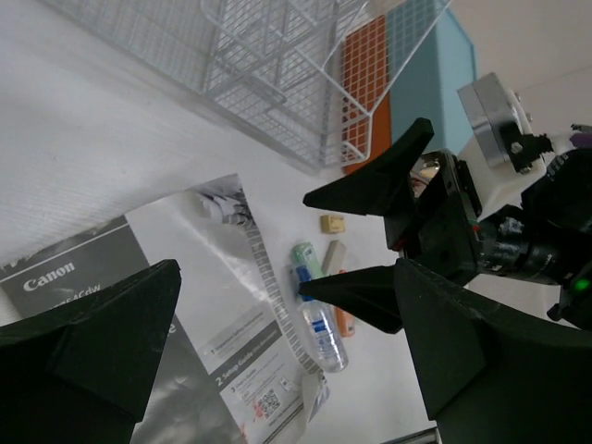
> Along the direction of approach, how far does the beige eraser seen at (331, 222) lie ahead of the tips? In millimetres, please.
214
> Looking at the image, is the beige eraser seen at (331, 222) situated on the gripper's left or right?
right
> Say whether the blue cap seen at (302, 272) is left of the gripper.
Nope.
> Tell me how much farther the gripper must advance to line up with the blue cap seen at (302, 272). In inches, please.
5.3
